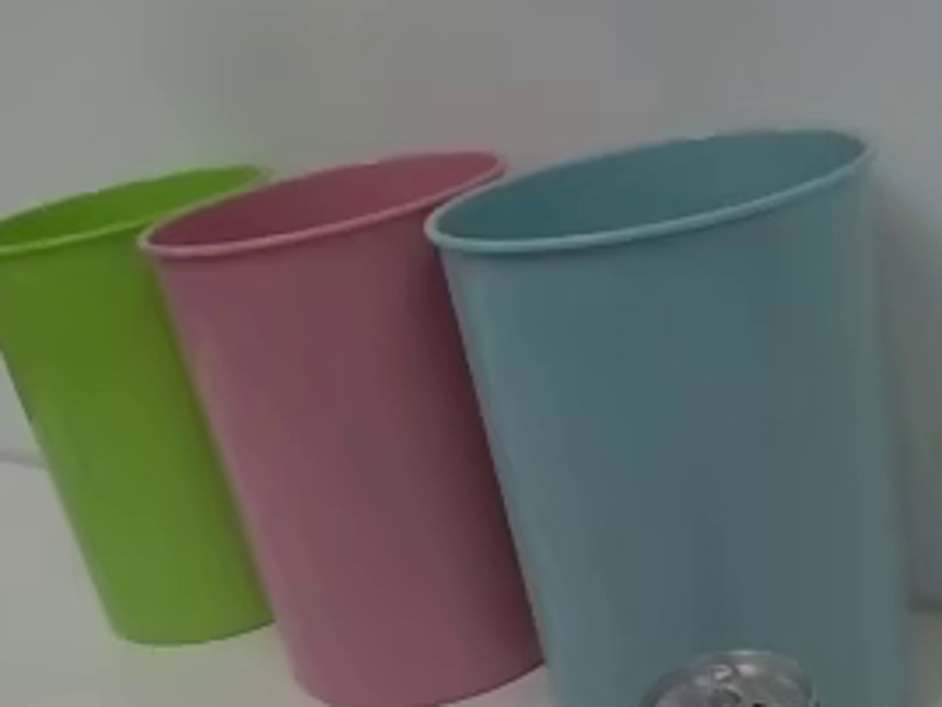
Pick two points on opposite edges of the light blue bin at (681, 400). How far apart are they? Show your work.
Real span ≈ 14.3 cm
Edge pixels: (501, 484), (891, 437)
Span in the image = √((891 - 501)² + (484 - 437)²) = 393 px
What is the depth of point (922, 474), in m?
0.596
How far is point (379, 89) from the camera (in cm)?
68.4
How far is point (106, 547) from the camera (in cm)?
72.3
